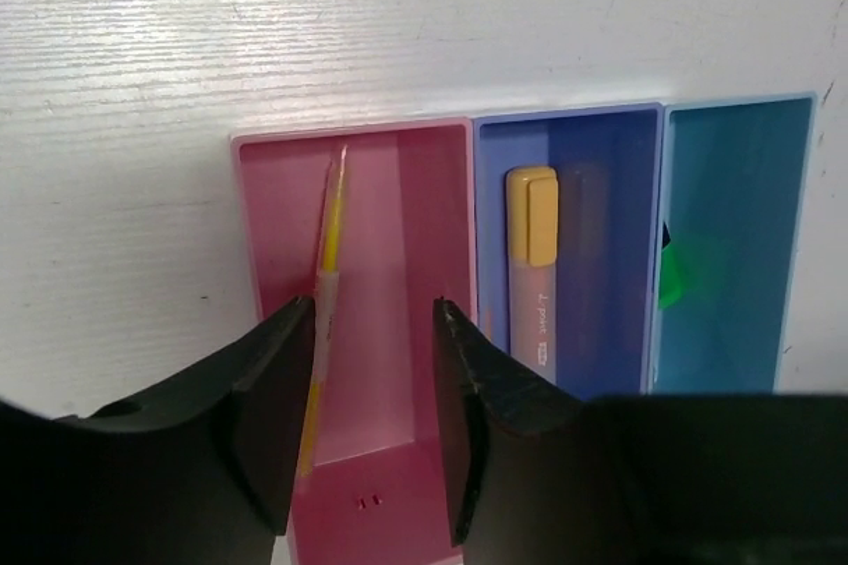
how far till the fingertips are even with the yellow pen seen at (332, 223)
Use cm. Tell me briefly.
7.4cm ahead.

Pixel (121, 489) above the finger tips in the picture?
No.

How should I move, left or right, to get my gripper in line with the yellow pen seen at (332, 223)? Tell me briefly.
Left, judging by the image.

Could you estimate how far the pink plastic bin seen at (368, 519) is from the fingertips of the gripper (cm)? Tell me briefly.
12.4cm, roughly.

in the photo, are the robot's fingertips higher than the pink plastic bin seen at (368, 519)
Yes.

